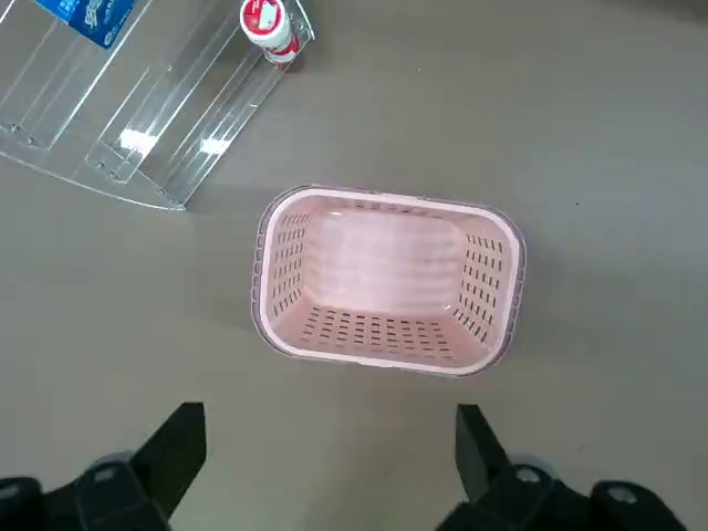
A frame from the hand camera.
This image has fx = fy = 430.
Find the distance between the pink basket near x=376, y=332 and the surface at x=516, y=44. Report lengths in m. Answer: About 0.450 meters, straight-line.
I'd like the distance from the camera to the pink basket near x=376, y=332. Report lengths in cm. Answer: The depth is 59.1 centimeters.
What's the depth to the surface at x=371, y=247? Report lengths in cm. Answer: The camera is 64.5 centimeters from the surface at x=371, y=247.
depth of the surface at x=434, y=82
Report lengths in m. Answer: About 0.611 meters.
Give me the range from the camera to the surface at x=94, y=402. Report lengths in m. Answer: It's 0.698 meters away.
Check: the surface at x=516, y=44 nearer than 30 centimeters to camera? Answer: Nope.
